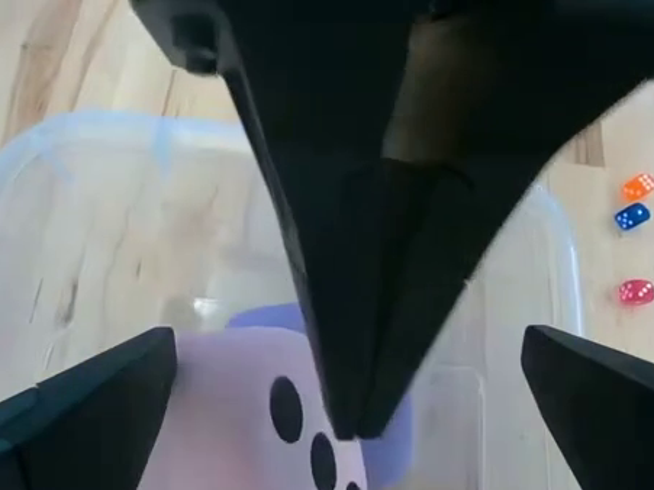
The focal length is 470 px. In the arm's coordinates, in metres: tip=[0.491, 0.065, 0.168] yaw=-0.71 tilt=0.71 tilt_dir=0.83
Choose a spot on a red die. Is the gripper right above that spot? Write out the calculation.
Red die: pixel (637, 290)
Spot straight below the gripper: (356, 347)
Gap right in the picture ≈ 0.200 m
Gap up in the picture ≈ 0.070 m
Picture right, in the arm's axes = (cos(yaw), sin(yaw)) = (cos(-0.71), sin(-0.71)) = (0.758, -0.652)
Picture up, in the arm's axes = (-sin(yaw), cos(yaw)) = (0.652, 0.758)
Move = gap right * picture right + gap up * picture up = 0.200 * (0.758, -0.652) + 0.070 * (0.652, 0.758) = (0.197, -0.077) m
Target = tip + move = (0.491, 0.065) + (0.197, -0.077) = (0.688, -0.012) m
Distance to move = sqrt(0.197^2 + (-0.077)^2) = 0.212 m
Lined up (within 0.02 m)? 0.212 >= 0.02, so no
